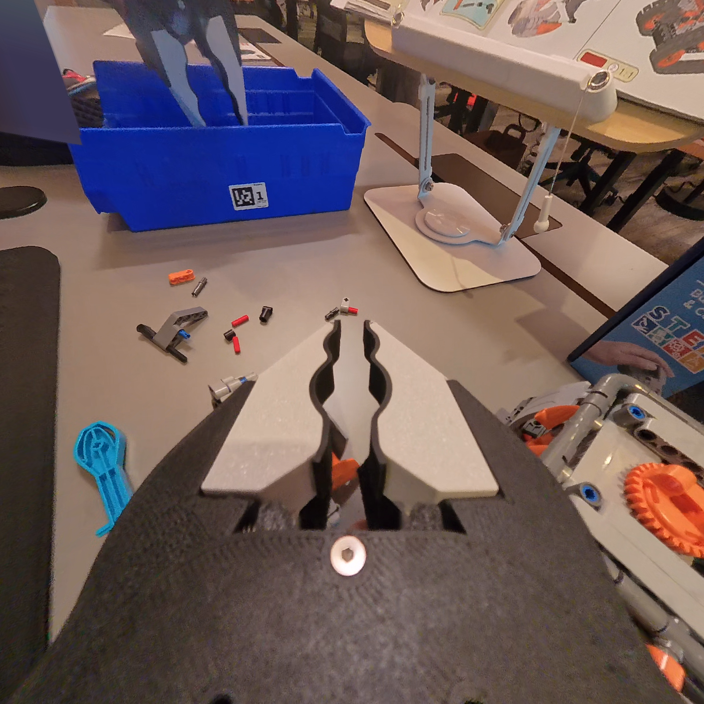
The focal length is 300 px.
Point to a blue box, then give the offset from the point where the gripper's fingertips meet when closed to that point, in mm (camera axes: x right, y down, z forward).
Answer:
(666, 335), offset (221, 3, 55)

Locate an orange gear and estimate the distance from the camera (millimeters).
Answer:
(663, 506), 100 millimeters

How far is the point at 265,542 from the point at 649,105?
1.057 feet

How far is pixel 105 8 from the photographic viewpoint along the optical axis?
1092mm

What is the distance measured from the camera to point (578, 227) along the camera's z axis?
0.44m

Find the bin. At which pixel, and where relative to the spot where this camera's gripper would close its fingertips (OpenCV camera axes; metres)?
[190,171], offset (-0.166, -0.170, 0.151)

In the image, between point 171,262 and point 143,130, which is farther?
point 171,262

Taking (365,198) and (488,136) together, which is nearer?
(365,198)

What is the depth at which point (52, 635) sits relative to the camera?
148 mm

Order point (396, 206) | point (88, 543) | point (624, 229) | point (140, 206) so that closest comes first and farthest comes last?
point (88, 543)
point (140, 206)
point (396, 206)
point (624, 229)

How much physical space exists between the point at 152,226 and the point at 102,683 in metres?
0.41

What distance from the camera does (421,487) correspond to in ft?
0.21

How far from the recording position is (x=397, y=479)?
70 millimetres

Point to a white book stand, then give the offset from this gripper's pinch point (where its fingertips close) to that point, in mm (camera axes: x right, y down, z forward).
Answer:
(457,236), offset (134, -132, 223)

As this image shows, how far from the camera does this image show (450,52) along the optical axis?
9.90 inches

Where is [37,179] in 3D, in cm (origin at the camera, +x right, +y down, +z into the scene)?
(-40.4, -22.2, 38.0)

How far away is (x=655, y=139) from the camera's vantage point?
7.73 inches

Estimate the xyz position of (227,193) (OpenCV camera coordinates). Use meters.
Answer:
(-0.141, -0.180, 0.334)

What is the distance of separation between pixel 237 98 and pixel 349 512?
453mm

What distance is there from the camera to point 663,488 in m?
0.10

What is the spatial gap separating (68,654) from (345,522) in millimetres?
167
